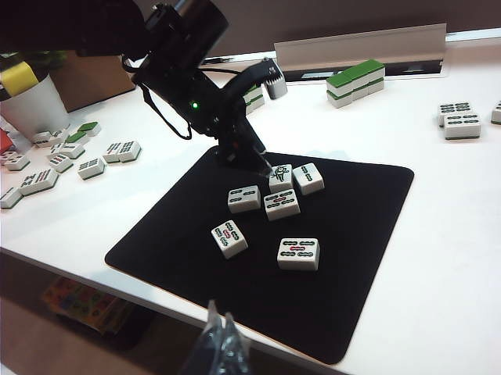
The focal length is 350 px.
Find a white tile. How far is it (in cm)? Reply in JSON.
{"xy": [230, 240], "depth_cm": 44.4}
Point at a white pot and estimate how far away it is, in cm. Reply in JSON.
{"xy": [35, 111], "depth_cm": 87.9}
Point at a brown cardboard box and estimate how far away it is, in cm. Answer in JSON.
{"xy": [86, 81], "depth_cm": 102.2}
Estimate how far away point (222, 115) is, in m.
0.430
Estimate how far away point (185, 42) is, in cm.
39.5
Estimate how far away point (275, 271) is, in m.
0.415
